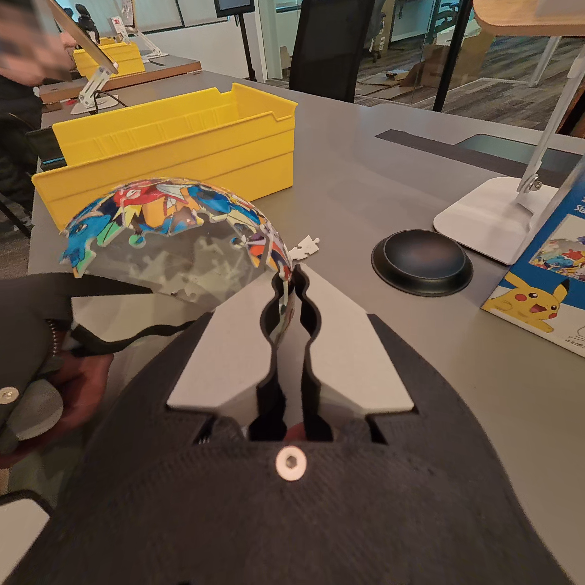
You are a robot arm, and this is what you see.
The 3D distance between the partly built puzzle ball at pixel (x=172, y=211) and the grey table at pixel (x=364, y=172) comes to 36 centimeters.
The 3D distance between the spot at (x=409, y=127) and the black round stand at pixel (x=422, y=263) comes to 41 centimeters.
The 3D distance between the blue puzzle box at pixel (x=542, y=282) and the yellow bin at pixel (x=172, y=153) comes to 34 centimeters.
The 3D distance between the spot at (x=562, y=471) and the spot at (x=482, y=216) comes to 24 centimeters.
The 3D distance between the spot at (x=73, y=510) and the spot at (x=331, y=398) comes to 6 centimeters.
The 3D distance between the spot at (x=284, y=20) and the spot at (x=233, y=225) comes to 563 centimeters.
